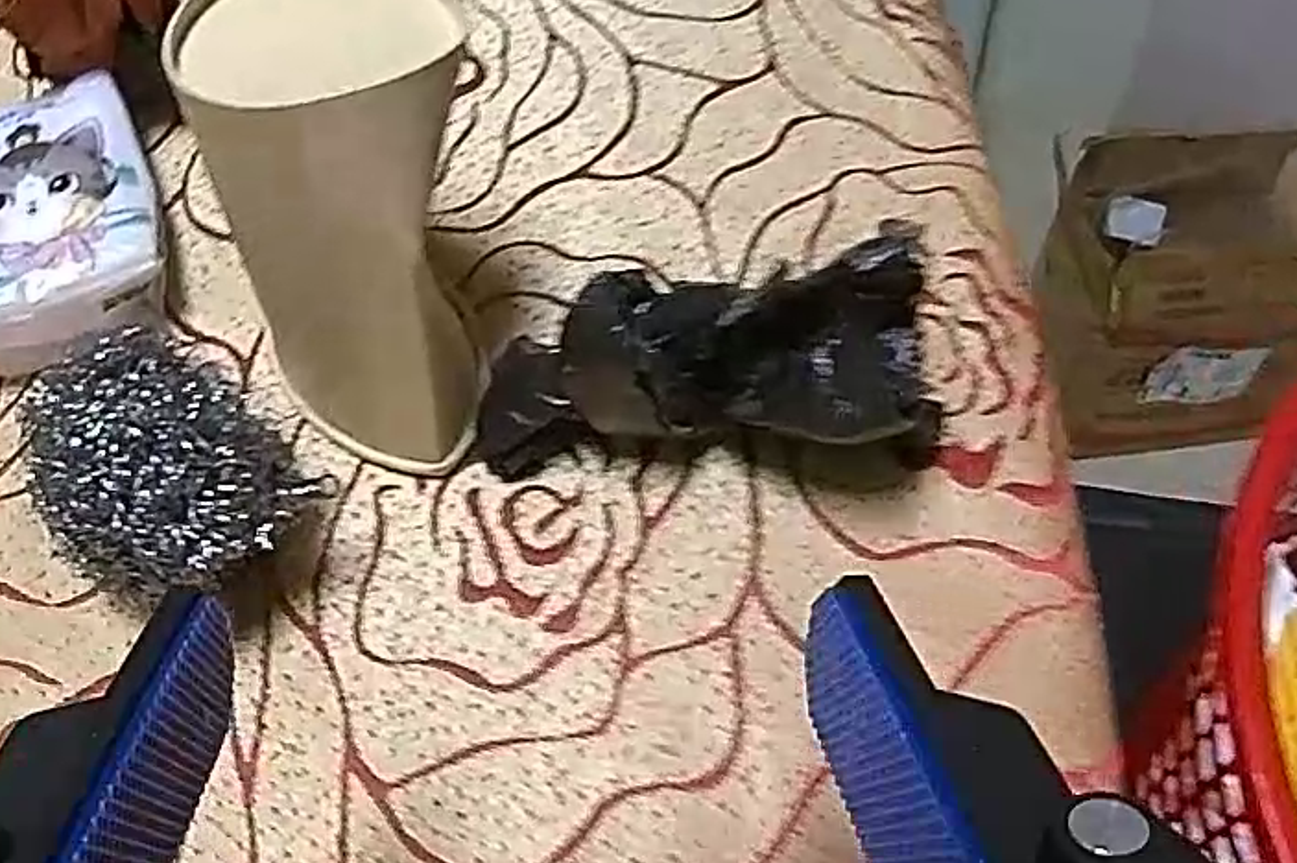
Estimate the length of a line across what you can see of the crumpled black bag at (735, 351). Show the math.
True size ≈ 8.2 cm
Edge pixels: (496, 359), (923, 345)
Apparent size = √((923 - 496)² + (359 - 345)²) = 427 px
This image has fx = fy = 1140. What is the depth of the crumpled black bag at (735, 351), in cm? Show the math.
Distance from the camera = focal length × true size / apparent size = 1140 × 8.2 / 427 = 21.9 cm
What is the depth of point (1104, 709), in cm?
18.3
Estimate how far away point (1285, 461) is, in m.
0.215
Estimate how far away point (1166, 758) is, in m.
0.236
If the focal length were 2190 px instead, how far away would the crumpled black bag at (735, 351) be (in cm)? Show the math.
Distance from the camera = focal length × true size / apparent size = 2190 × 8.2 / 427 = 42.1 cm
